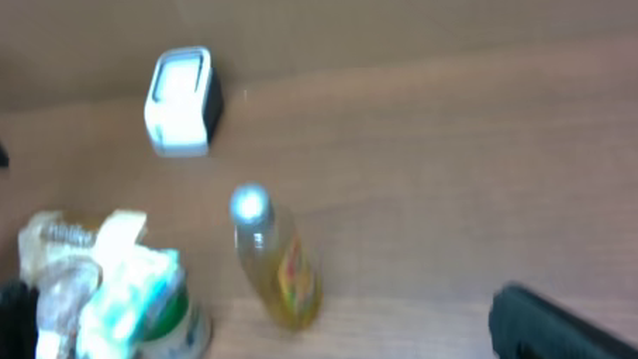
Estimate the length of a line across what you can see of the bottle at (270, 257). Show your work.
True size ≈ 5.0 cm
Endpoints: (244, 270), (300, 244)
Size in pixels = sqrt((300 - 244)^2 + (270 - 244)^2) = 62 px
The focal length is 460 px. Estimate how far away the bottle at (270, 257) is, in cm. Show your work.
Depth = focal length * true size / size in pixels = 460 * 5.0 / 62 = 37.1 cm
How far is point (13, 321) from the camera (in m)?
0.086
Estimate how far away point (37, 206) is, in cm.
65.4
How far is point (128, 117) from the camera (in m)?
0.753
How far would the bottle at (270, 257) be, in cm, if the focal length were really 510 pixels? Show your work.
Depth = focal length * true size / size in pixels = 510 * 5.0 / 62 = 41.1 cm
